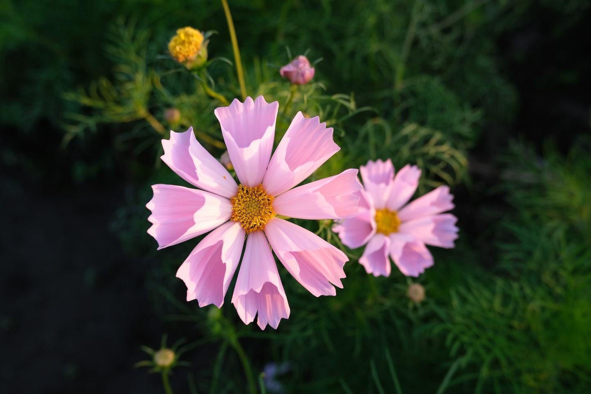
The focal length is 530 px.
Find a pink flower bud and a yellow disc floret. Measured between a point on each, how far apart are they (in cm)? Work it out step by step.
Pink flower bud: pixel (298, 71), depth ≈ 18.2 cm
Yellow disc floret: pixel (252, 208), depth ≈ 17.4 cm
Gap across the image ≈ 4.9 cm
Depth gap = 18.2 - 17.4 = 0.8 cm
Distance = √(gap across the image² + depth gap²) = √(4.9² + 0.8²) = 5.0 cm
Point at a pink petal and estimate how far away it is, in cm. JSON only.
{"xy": [260, 286], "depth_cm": 15.9}
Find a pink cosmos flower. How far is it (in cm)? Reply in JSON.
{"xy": [254, 211], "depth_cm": 17.3}
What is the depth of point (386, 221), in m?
0.22
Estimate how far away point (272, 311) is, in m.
0.17
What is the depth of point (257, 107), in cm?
16.7
